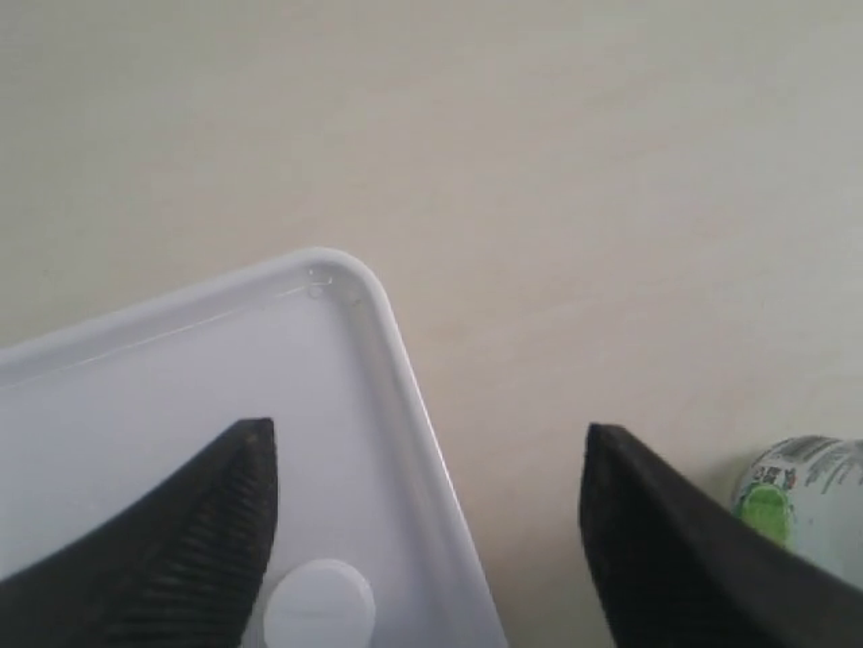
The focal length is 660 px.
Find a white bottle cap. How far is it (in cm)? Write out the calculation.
Location: (321, 604)
Endpoints: (267, 604), (374, 604)
Size in pixels = 374 - 267 = 107 px
Actual size ≈ 4.1 cm
Depth = focal length · actual size / size in pixels = 660 · 4.1 / 107 = 25.3 cm
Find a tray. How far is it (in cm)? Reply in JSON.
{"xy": [112, 398], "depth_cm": 28.1}
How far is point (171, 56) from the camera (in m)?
0.329
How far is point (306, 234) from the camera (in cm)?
30.3
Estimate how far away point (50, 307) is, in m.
0.295
